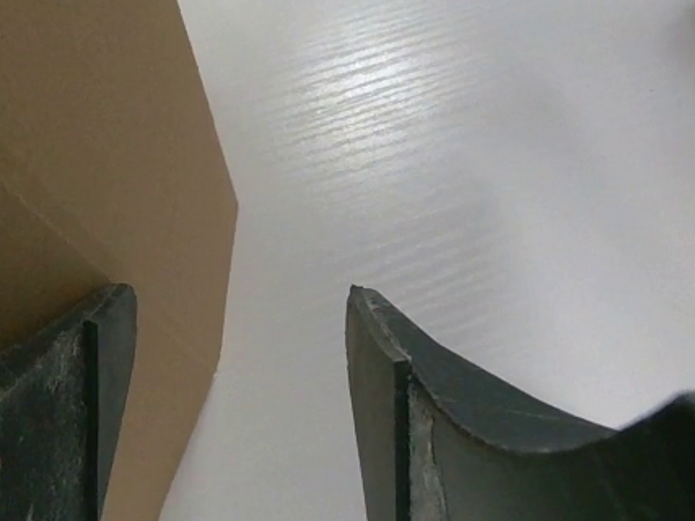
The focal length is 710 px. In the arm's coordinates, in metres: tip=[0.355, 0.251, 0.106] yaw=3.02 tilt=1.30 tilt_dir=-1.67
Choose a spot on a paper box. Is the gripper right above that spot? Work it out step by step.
Paper box: pixel (4, 124)
Spot straight below the gripper: (269, 389)
Offset right in the image: about -0.027 m
Offset up in the image: about 0.007 m
Image right, in the arm's axes = (cos(yaw), sin(yaw)) = (cos(3.02), sin(3.02)) = (-0.993, 0.121)
Image up, in the arm's axes = (-sin(yaw), cos(yaw)) = (-0.121, -0.993)
Move = offset right * image right + offset up * image up = -0.027 * (-0.993, 0.121) + 0.007 * (-0.121, -0.993) = (0.026, -0.010) m
Goal = tip + move = (0.355, 0.251) + (0.026, -0.010) = (0.381, 0.241) m
Distance to move = sqrt(0.026^2 + (-0.010)^2) = 0.028 m
Lined up (within 0.02 m)? 0.028 >= 0.02, so no
